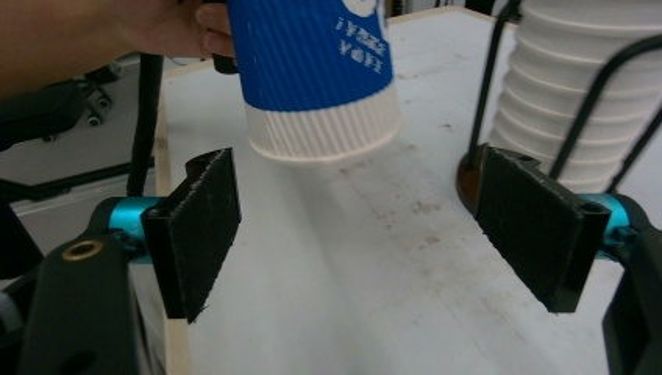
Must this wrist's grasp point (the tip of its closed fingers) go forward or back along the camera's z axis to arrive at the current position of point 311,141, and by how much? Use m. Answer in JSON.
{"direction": "forward", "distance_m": 0.019}

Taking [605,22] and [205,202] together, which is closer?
[205,202]

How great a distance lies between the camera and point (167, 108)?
0.414 meters

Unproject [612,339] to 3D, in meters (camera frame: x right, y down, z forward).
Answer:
(0.056, 0.030, 0.067)

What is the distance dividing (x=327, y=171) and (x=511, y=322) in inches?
6.85

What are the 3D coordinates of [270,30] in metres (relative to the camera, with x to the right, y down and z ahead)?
(-0.021, -0.054, 0.118)

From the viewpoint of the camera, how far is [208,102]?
41.5cm

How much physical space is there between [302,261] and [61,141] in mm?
1843

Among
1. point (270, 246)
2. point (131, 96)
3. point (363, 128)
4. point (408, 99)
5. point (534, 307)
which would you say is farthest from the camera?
point (131, 96)

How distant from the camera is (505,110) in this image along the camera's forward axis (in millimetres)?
211

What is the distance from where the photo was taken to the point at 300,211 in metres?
0.261

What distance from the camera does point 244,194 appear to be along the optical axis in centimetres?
28.1

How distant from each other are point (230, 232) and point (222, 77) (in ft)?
1.377

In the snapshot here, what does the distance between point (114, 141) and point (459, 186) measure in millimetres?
1680

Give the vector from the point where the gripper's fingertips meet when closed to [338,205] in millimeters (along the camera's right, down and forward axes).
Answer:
(-3, 8, 149)

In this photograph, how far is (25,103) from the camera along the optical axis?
1.137 feet

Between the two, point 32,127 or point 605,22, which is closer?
point 605,22

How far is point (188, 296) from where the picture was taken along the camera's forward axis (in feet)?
0.246

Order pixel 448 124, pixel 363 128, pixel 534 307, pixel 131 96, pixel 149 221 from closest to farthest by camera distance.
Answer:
pixel 149 221 < pixel 363 128 < pixel 534 307 < pixel 448 124 < pixel 131 96

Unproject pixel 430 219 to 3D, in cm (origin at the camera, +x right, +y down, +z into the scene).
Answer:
(7.1, 2.3, 24.3)

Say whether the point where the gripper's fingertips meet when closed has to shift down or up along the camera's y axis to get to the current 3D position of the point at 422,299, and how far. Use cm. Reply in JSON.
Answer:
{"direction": "down", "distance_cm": 5.9}

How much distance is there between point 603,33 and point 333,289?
0.186 meters

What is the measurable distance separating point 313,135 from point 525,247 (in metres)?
0.080

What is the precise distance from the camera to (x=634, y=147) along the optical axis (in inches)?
8.05

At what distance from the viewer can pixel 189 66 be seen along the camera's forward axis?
51.1 cm

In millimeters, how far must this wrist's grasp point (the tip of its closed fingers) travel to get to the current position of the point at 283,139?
44

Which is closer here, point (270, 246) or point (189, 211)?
point (189, 211)
